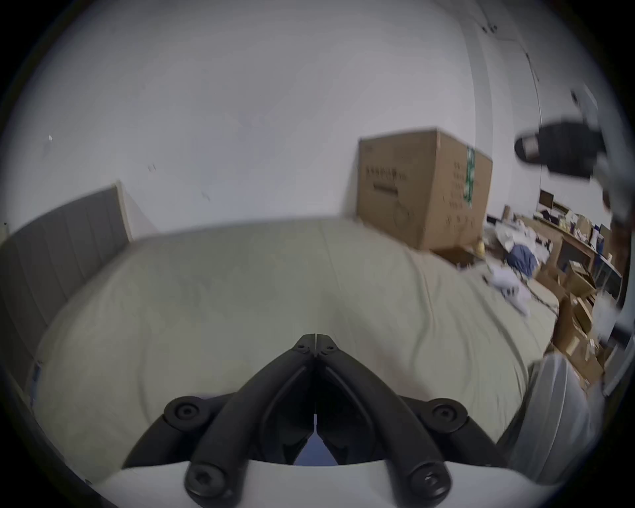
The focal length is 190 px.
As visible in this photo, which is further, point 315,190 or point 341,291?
point 315,190

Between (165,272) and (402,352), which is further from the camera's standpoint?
(165,272)

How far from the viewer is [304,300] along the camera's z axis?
0.43 metres

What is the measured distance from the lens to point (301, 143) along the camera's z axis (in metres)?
0.95

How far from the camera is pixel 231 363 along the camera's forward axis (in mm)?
267

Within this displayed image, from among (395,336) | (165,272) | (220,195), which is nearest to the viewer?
(395,336)

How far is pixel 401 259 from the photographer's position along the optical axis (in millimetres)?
644

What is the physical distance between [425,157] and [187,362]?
3.073 feet

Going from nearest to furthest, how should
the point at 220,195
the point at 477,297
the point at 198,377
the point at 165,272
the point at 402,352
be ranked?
the point at 198,377 < the point at 402,352 < the point at 477,297 < the point at 165,272 < the point at 220,195

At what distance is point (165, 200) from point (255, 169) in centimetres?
56.9

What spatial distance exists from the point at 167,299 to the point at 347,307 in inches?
18.31

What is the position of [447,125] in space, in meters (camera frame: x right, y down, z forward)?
(1.118, -1.119, 1.107)

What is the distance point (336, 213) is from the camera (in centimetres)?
120.0

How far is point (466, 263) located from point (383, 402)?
32.73 inches

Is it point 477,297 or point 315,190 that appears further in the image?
point 315,190

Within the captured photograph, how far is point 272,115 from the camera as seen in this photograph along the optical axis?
0.83m

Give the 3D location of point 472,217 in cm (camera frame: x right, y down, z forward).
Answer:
(78.9, -19.1, 73.5)

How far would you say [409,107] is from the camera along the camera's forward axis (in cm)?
98.1

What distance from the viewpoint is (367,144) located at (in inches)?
37.96

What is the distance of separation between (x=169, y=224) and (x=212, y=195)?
32.6cm

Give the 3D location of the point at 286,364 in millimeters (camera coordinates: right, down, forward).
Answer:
(-14, 49, 75)

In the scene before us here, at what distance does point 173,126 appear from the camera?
2.180ft

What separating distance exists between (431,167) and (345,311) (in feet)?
2.00
